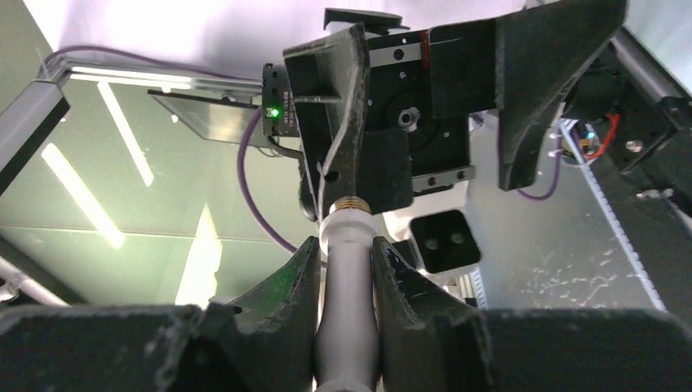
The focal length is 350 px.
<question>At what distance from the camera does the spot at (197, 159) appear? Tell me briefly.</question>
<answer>Depth: 1257 mm.</answer>
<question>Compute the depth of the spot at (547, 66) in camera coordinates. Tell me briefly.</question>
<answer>About 155 mm.</answer>
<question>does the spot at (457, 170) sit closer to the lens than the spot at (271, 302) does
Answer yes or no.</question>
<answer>No</answer>
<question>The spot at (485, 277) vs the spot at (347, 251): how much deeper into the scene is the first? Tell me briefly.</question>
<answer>by 588 mm</answer>
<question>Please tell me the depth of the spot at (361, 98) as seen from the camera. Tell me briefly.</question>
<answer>Maybe 129 mm.</answer>
